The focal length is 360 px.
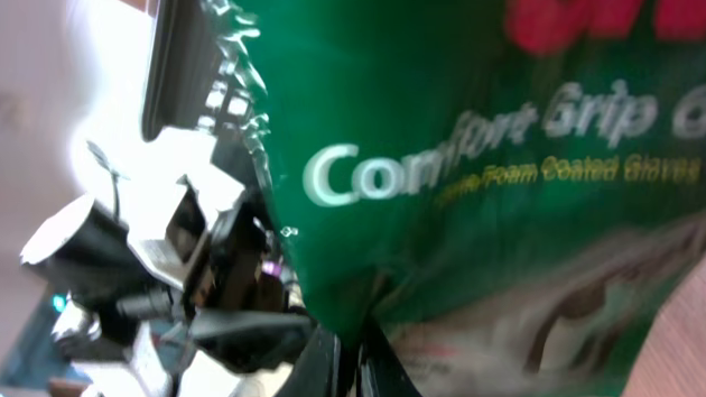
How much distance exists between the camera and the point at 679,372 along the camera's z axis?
16.8 centimetres

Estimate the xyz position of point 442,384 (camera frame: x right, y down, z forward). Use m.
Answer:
(0.030, 0.063, 0.123)

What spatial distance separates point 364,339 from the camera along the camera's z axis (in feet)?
0.253

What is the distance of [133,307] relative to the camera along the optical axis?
307 mm

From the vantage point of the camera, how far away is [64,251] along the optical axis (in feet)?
0.852

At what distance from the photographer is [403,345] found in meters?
0.102

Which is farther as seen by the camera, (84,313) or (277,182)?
(84,313)

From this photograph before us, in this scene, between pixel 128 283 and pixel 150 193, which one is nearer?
pixel 150 193

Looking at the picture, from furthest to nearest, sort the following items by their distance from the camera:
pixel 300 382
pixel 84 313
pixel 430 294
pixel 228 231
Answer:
1. pixel 84 313
2. pixel 228 231
3. pixel 430 294
4. pixel 300 382

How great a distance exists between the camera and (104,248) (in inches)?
10.79

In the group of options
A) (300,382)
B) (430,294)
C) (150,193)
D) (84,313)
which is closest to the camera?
(300,382)

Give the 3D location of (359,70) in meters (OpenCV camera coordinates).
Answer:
(0.001, -0.021, 0.060)

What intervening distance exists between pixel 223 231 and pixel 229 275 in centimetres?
3.4

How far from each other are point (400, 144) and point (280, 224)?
2.7 centimetres

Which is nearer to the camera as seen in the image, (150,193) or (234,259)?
(150,193)

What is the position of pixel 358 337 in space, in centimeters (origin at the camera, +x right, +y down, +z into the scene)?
(0.1, 2.9, 7.6)

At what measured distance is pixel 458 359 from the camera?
11.7 cm

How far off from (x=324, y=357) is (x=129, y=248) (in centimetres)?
27.6

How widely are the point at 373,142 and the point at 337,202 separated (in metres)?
0.013

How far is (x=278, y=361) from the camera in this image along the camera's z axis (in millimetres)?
250

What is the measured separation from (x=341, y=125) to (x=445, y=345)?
7.9 centimetres

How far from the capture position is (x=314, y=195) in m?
0.067

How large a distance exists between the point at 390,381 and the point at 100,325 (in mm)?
340
